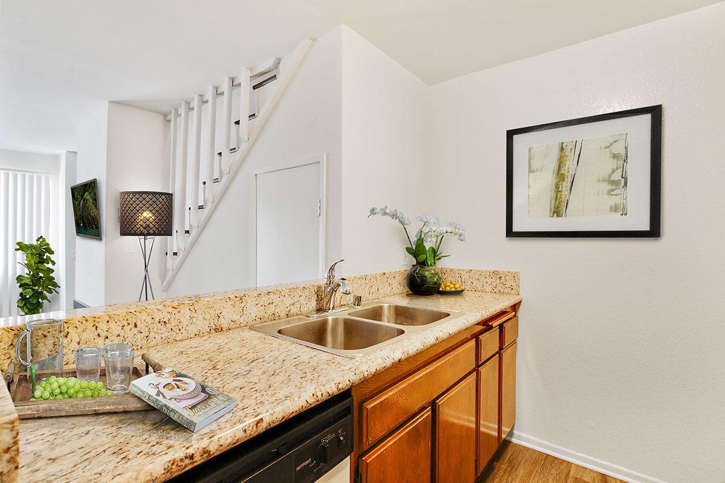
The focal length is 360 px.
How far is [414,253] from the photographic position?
7.67 feet

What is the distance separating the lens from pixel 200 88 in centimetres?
285

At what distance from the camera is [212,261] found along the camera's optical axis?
2930 millimetres

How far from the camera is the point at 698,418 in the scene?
1.75 meters

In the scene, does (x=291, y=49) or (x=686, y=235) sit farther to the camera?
(x=291, y=49)

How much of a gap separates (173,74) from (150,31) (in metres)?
0.57

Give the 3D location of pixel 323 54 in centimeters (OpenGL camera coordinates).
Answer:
(-22, 105, -204)

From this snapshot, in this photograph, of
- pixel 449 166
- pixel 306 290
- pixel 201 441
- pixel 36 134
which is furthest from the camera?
pixel 36 134

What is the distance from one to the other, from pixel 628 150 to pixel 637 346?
103 centimetres

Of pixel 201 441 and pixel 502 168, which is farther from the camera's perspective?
pixel 502 168

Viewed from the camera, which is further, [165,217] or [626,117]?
[165,217]

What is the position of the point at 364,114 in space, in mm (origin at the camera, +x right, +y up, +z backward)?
(9, 731, -2076)

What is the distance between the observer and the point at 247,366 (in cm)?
102

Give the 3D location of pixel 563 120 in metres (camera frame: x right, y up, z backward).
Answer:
(1.18, 0.71, -2.11)

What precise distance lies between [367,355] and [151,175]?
331 cm

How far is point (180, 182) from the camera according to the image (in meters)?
3.35

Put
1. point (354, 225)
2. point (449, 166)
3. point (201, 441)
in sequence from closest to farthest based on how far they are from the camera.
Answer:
point (201, 441), point (354, 225), point (449, 166)

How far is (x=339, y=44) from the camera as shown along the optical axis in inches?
76.4

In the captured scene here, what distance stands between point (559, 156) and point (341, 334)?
1.62 m

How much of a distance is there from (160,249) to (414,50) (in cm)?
290

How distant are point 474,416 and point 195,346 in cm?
129

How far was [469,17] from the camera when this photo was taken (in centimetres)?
184

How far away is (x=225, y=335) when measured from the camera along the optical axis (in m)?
1.33
